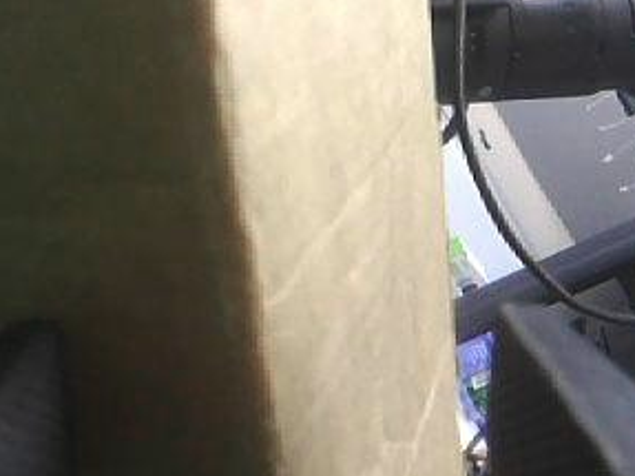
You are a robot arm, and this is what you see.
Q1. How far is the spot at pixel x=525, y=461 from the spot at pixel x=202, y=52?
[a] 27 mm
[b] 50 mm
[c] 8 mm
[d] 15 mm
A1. b

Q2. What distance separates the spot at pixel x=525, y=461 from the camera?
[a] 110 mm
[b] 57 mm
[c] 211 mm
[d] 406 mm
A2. a

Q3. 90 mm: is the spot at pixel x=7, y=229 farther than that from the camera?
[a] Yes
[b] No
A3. a

